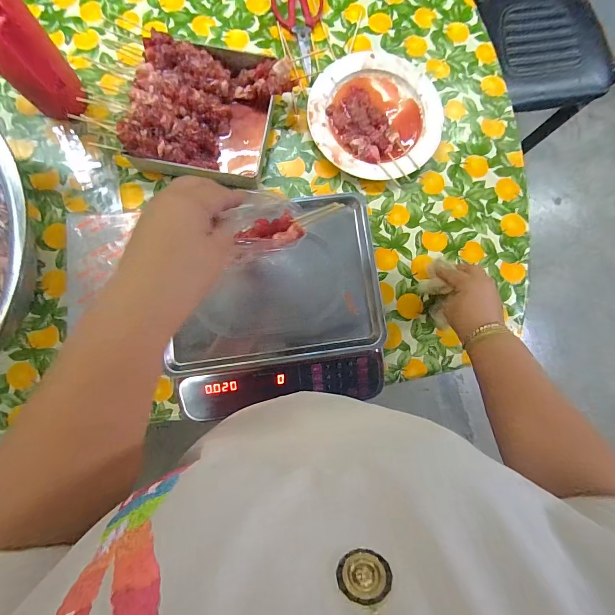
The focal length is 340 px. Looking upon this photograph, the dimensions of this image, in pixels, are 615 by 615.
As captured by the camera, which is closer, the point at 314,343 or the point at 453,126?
the point at 314,343

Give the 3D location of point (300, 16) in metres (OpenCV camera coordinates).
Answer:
(-0.014, -0.572, 0.676)

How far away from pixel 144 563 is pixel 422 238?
1.998 ft

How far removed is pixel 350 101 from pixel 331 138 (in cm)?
8.4

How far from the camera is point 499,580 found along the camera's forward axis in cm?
15.2

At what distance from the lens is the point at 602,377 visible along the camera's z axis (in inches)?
52.26

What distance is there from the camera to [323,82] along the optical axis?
63.7 cm

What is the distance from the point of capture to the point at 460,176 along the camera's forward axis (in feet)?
2.150

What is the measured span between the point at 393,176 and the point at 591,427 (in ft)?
1.545

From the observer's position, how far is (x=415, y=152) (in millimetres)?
637

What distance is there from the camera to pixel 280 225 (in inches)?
15.10

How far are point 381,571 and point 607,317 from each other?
5.511 ft

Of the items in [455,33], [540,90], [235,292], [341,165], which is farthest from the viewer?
[540,90]

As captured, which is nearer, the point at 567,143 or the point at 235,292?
the point at 235,292

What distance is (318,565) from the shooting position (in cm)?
16.4

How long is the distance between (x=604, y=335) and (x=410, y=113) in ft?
4.258

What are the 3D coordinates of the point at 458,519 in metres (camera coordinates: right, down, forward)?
(0.077, 0.108, 0.175)

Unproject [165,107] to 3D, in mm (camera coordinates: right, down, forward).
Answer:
(-237, -335, 576)

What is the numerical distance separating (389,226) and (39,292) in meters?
0.626

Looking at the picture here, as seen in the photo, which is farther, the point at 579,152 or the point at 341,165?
the point at 579,152

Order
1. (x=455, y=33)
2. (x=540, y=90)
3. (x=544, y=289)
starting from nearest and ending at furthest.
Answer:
1. (x=455, y=33)
2. (x=540, y=90)
3. (x=544, y=289)

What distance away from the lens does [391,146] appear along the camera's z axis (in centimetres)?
62.8

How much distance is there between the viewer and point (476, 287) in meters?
0.501
